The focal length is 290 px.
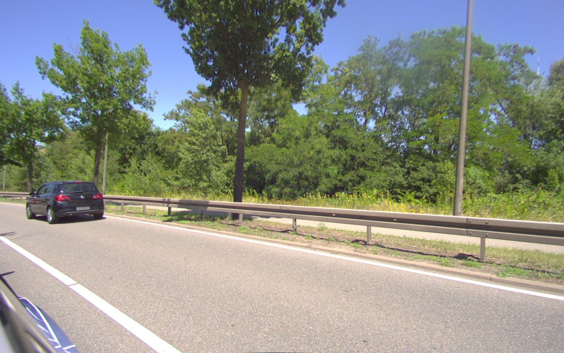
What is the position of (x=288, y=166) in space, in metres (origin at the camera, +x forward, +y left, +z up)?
(18.21, -0.66, 0.52)

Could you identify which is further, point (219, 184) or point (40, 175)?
point (40, 175)

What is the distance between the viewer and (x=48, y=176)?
36269 mm

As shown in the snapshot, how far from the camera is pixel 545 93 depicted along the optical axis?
20.0 m

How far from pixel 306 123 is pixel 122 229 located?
51.3ft

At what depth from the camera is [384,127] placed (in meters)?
19.4

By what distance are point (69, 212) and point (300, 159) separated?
12026 millimetres

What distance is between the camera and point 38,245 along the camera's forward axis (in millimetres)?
6765

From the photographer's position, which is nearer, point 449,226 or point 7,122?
point 449,226

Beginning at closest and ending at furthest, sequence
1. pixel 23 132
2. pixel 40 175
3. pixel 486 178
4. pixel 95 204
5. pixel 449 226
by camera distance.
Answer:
pixel 449 226 → pixel 95 204 → pixel 486 178 → pixel 23 132 → pixel 40 175

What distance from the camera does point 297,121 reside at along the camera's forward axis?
21895 mm

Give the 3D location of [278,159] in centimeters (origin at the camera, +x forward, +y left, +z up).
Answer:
(1898, -3, 99)

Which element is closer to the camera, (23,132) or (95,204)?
(95,204)

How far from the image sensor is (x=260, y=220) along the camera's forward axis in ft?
32.6

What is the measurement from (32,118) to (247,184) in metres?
17.6

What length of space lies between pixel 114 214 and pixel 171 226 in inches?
109

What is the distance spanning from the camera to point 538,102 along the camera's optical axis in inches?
761

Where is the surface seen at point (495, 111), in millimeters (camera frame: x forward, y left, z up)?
(16413, -12197, 3484)

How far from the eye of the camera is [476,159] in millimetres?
20753

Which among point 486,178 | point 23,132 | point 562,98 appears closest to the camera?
point 486,178

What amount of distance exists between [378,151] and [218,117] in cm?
1566

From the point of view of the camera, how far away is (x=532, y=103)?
66.0ft

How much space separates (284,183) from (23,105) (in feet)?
68.6
